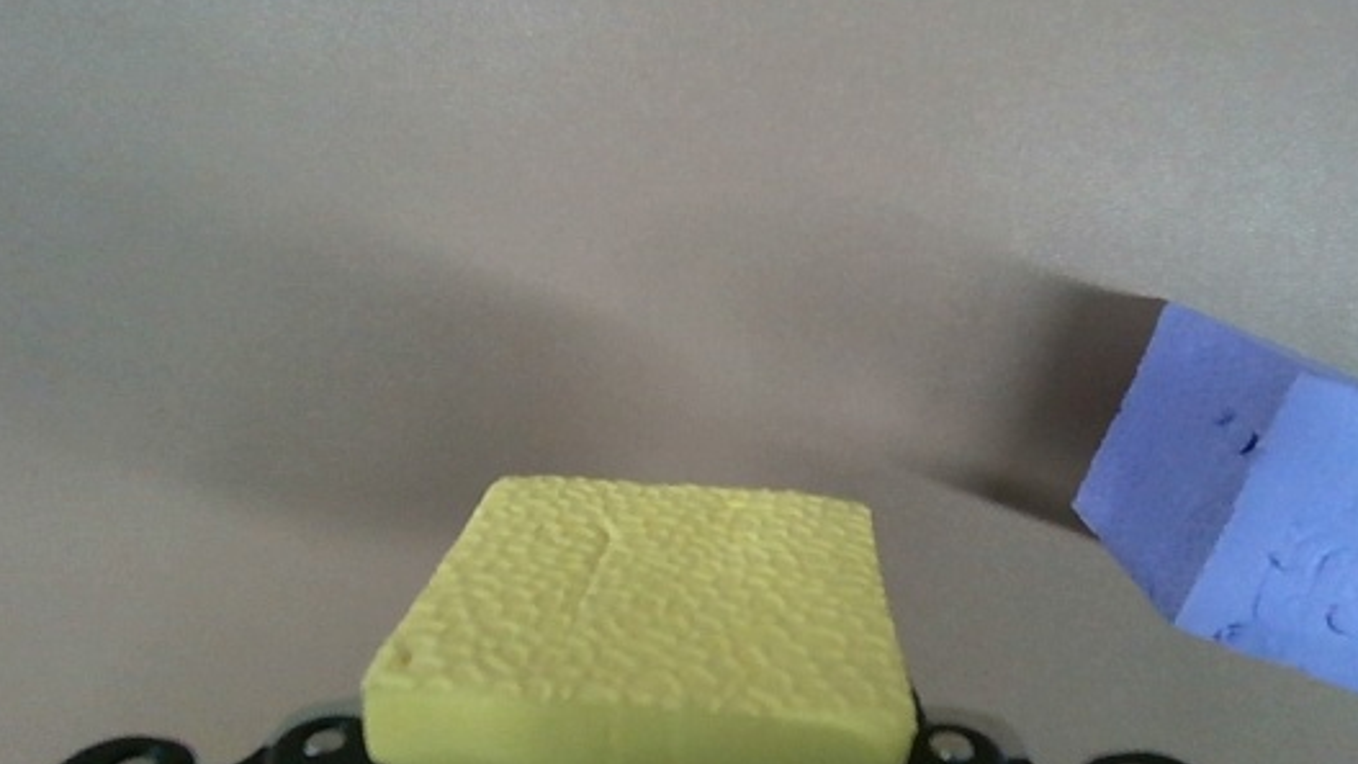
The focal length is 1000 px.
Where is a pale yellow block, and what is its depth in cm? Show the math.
Location: (636, 700)
Edge pixels: (366, 695), (909, 695)
Span in the image = 909 - 366 = 543 px
Physical span ≈ 6.0 cm
Distance = focal length · physical span / span in the image = 1000 · 6.0 / 543 = 11.0 cm
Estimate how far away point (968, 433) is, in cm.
25.7
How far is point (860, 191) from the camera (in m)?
0.245
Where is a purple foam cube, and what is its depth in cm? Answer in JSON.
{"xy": [1318, 526], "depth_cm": 19.8}
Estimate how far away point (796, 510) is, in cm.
15.1
